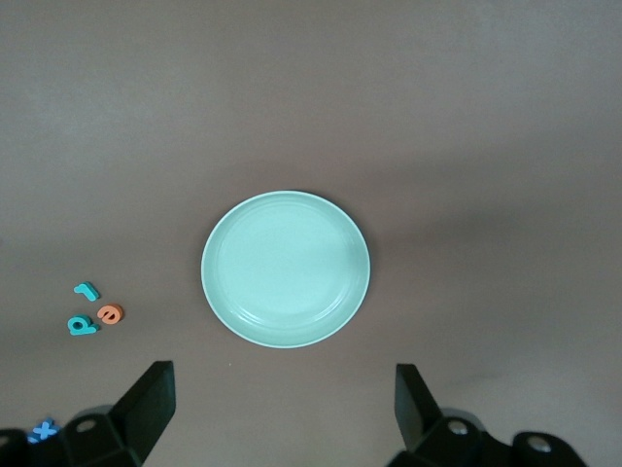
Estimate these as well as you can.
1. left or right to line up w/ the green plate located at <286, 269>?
left
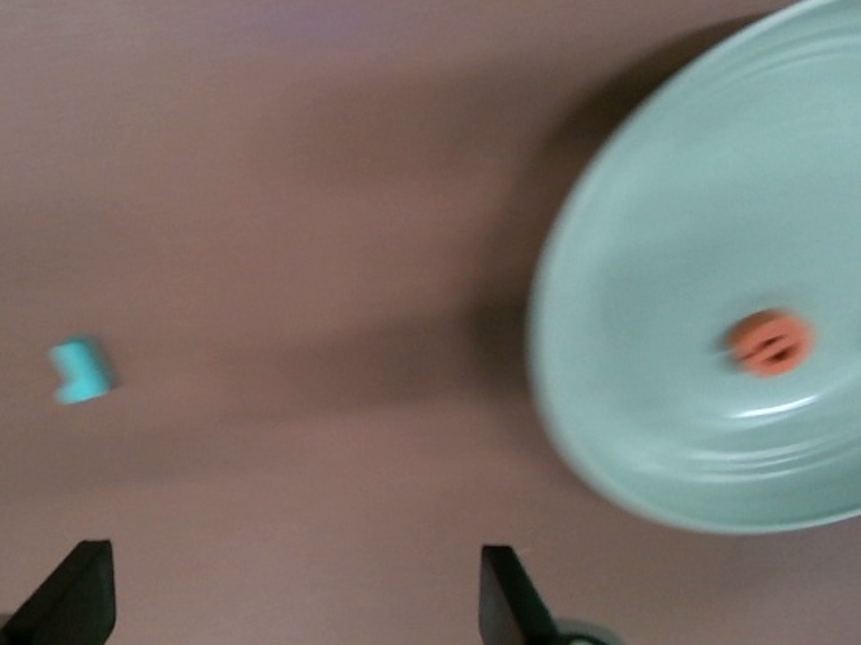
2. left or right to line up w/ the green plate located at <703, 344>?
right
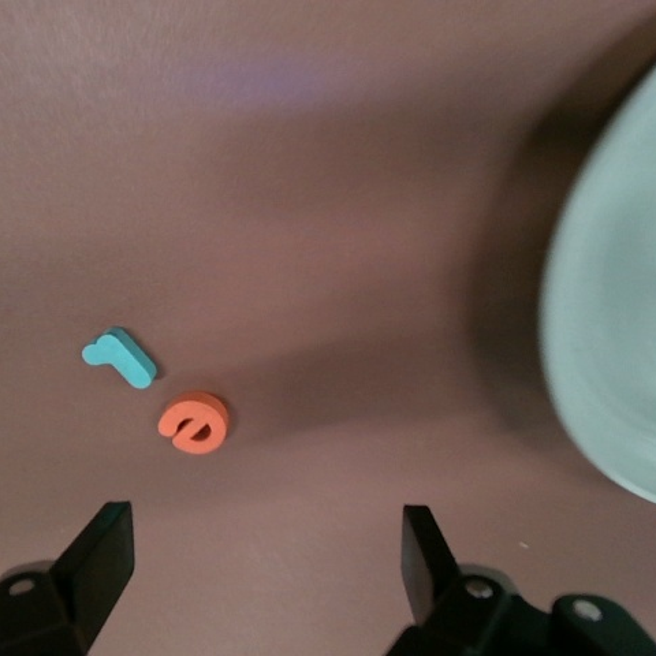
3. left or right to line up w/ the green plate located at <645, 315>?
right
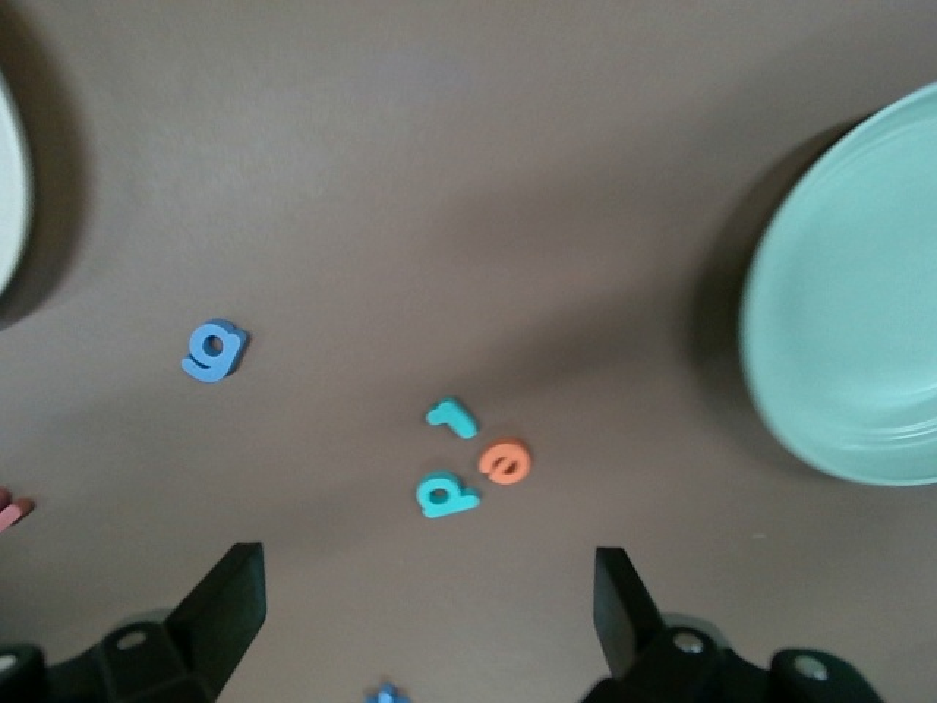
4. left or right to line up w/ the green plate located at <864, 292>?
right
